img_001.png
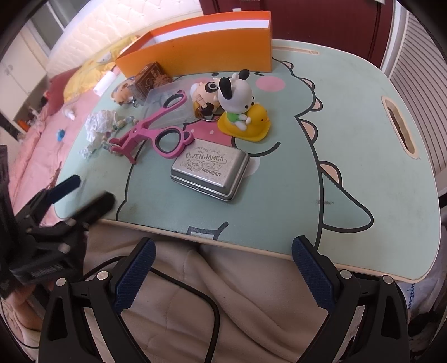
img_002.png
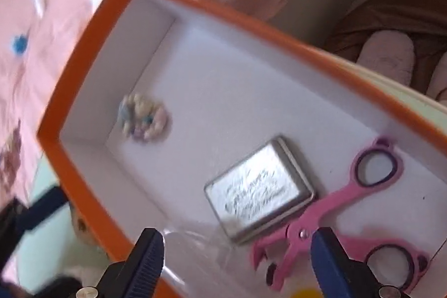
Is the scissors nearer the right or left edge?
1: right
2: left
1

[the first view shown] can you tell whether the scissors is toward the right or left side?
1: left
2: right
1

